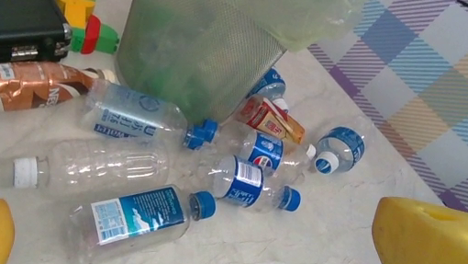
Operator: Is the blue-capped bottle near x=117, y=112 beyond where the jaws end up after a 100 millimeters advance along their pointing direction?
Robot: Yes.
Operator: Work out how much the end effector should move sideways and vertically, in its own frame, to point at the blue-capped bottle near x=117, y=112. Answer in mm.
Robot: left 86, down 151
